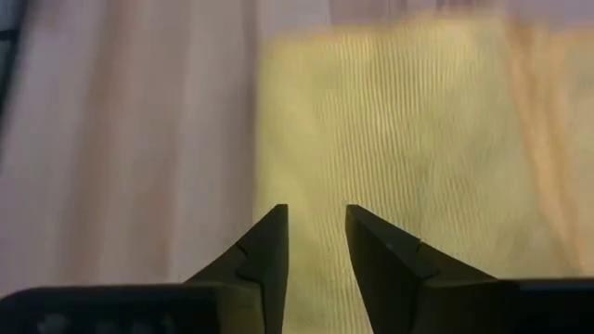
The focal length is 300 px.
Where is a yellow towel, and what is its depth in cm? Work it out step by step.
Pixel: (391, 135)
Opposite edges: (255, 205), (522, 132)
Size in the image = √((522 - 255)² + (205 - 132)²) = 277 px
True size ≈ 12.9 cm
Depth = focal length × true size / size in the image = 300 × 12.9 / 277 = 14.0 cm
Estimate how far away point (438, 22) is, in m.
0.155
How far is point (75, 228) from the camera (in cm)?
17.4
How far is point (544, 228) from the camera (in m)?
0.124
